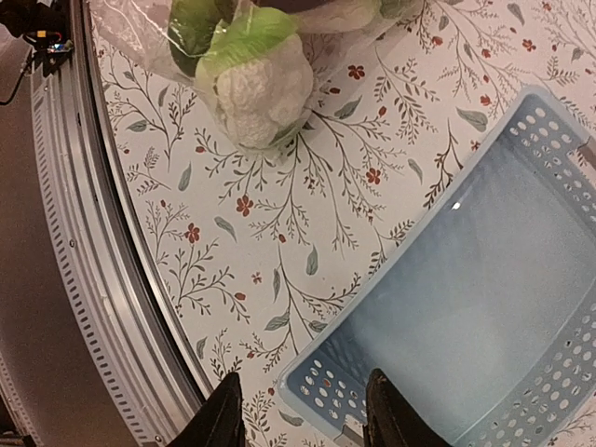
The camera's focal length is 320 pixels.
What's the range from the camera to the surface at (x=527, y=176)? A rough figure will do.
24 cm

What's the range from the camera to the surface at (x=125, y=390)? A rough figure will do.
33 cm

What's the range from the camera to the surface at (x=440, y=172)? A rough figure will do.
26 cm

What's the range from the camera to the surface at (x=494, y=382)? A rough figure will do.
24 cm

What's the range from the camera to the surface at (x=452, y=200)? A rough figure will do.
26 cm

